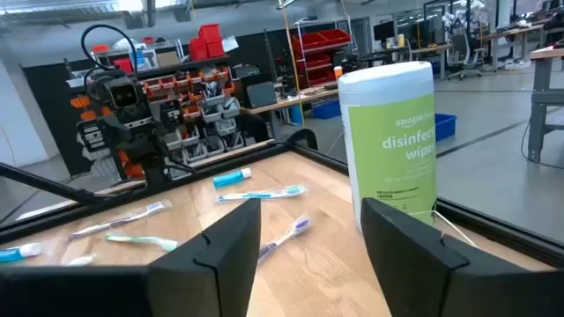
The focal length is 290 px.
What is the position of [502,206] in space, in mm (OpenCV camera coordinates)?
(1286, 272, 1652)

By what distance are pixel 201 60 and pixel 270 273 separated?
86.81 inches

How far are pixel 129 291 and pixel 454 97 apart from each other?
4.563m

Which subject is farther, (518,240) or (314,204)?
(314,204)

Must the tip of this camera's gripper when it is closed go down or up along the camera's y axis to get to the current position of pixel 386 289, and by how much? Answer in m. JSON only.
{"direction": "down", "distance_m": 0.021}

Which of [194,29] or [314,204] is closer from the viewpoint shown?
[314,204]

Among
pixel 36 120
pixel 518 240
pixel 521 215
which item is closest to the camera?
pixel 518 240

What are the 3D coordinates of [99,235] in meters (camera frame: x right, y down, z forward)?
(-0.311, 0.127, 0.476)

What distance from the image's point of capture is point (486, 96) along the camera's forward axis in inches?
140.20

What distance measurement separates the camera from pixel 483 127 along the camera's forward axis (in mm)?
2757

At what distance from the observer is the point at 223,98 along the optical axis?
2.271m

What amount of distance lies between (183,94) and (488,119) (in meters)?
2.977

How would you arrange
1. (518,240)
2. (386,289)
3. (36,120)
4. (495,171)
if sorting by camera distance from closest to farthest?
1. (386,289)
2. (518,240)
3. (495,171)
4. (36,120)

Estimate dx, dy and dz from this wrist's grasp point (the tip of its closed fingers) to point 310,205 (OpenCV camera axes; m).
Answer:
(0.032, 0.053, 0.337)

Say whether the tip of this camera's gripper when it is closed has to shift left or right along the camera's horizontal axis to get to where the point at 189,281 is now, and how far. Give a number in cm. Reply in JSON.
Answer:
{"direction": "left", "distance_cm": 2.6}

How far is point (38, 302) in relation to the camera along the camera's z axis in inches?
1.41

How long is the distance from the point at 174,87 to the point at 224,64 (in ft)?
1.508

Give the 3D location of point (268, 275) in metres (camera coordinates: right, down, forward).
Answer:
(-0.017, 0.132, 0.325)

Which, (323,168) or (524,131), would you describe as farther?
(524,131)

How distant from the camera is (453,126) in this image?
2807 millimetres

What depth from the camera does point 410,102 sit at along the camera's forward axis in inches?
11.58

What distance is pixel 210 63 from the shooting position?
227.7 centimetres

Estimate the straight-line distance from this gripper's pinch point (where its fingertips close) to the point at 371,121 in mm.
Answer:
228

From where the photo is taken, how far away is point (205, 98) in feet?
7.352

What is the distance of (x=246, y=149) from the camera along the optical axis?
747 millimetres

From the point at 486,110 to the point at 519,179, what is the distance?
63.09 inches

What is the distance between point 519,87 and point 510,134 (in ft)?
5.417
